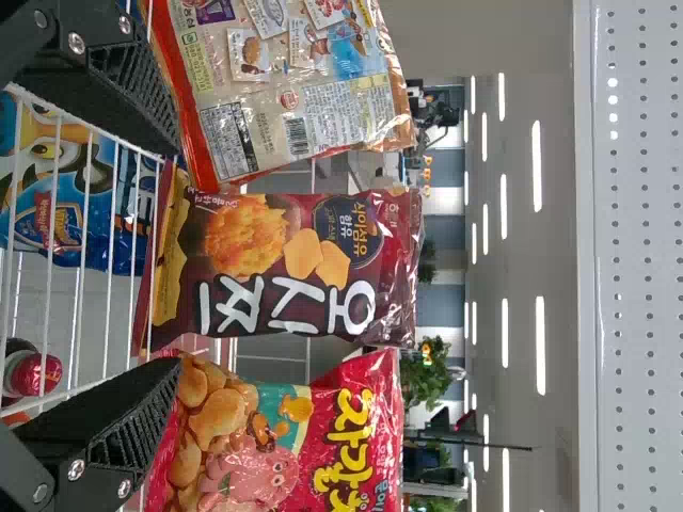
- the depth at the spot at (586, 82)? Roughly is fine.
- 15 inches
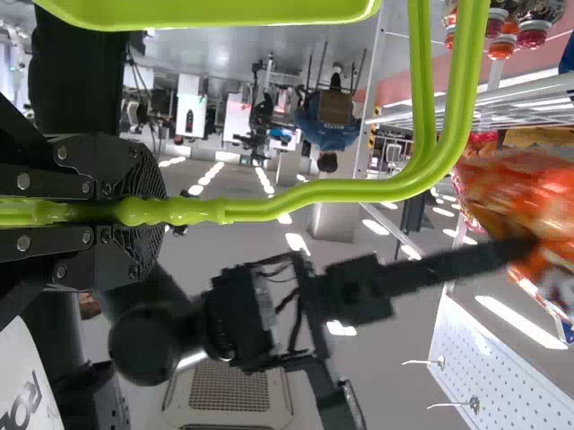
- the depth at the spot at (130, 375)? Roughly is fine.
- 12 inches
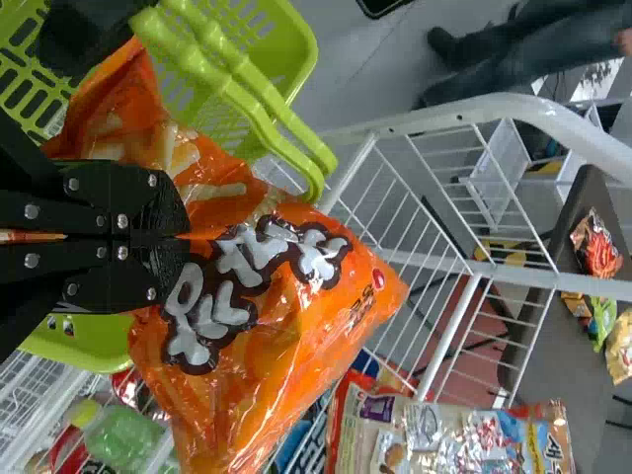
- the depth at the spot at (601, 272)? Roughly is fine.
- 45 inches
